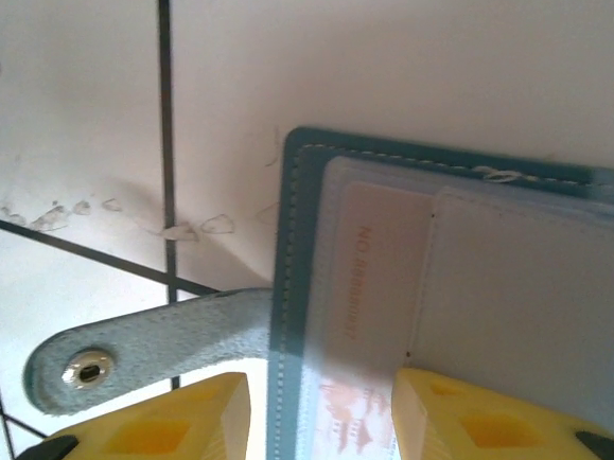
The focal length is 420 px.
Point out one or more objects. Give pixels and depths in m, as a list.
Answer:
- metal snap (86, 371): 0.091 m
- pale credit card (362, 298): 0.092 m
- strap (155, 346): 0.098 m

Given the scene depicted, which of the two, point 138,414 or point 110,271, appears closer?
point 138,414

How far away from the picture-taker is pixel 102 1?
4.00 inches

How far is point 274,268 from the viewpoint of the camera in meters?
0.105

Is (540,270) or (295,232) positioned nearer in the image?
(540,270)

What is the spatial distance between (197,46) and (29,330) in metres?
0.132

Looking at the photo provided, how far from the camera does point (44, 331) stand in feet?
0.513

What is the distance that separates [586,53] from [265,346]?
94mm

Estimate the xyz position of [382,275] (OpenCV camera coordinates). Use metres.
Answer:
(0.016, 0.010, 0.089)

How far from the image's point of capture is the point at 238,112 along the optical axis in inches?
3.78

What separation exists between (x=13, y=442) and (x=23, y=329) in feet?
0.253

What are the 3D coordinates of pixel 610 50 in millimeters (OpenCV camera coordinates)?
(49, -29, 66)

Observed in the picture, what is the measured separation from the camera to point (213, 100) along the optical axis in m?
0.098

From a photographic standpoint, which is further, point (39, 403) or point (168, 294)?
point (168, 294)

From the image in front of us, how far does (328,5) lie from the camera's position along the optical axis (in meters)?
0.081

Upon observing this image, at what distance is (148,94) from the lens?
0.343ft

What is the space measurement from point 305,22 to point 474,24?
3.2cm

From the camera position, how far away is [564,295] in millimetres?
74
